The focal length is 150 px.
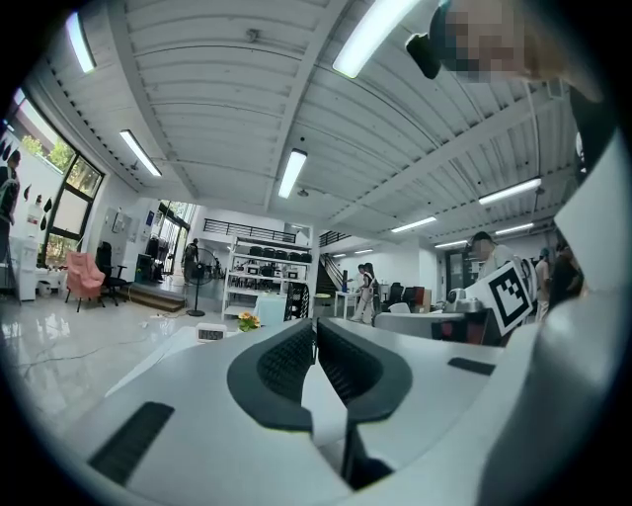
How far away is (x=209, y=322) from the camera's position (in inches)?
92.27

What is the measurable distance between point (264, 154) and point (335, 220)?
101.90 inches

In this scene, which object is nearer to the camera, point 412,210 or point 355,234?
point 412,210

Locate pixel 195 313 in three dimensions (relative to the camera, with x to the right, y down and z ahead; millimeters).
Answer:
(-2464, 1390, 2478)

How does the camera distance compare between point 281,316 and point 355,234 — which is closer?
point 281,316

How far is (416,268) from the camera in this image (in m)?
4.283

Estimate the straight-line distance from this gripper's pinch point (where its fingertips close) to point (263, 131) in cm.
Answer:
229.6

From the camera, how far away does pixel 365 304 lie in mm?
3679

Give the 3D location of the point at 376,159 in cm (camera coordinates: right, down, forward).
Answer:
(96.2, -132.9, 196.3)

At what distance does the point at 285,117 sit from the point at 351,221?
347.1cm

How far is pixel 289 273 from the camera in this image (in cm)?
348.1

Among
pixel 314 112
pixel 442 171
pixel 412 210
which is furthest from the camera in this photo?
pixel 412 210

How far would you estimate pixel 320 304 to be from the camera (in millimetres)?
4008

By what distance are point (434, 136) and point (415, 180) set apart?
0.970 m

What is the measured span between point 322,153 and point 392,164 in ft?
3.647

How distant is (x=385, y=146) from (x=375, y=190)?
1.023 m

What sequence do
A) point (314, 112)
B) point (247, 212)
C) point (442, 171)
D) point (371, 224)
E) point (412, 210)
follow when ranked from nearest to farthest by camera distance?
1. point (314, 112)
2. point (442, 171)
3. point (412, 210)
4. point (247, 212)
5. point (371, 224)

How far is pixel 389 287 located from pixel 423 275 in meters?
1.246

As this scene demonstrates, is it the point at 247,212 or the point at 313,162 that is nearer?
the point at 313,162

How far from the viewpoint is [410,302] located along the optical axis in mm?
4167

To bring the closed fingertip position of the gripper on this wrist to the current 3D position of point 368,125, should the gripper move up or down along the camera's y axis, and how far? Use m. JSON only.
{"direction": "up", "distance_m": 1.529}

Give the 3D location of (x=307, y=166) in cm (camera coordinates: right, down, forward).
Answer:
(-9.1, -134.6, 230.0)

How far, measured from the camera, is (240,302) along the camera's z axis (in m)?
3.671

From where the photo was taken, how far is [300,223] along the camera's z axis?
411.6 centimetres

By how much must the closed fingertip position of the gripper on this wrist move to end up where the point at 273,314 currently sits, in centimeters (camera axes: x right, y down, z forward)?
(-69.3, 110.2, 226.6)

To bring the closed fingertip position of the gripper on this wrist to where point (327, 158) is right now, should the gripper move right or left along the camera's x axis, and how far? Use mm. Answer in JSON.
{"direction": "right", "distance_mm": 211}

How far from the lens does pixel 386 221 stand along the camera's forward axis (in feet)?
13.306
